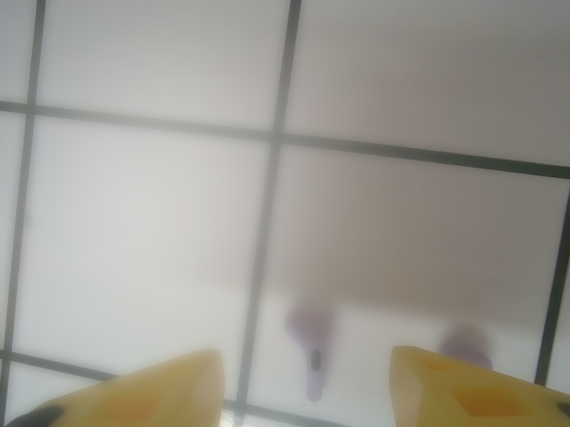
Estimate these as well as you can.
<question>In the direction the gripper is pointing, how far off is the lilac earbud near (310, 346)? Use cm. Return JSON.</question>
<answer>{"value_cm": 3.2}</answer>
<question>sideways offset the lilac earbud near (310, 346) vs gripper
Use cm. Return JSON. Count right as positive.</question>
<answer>{"right_cm": 0.2}</answer>
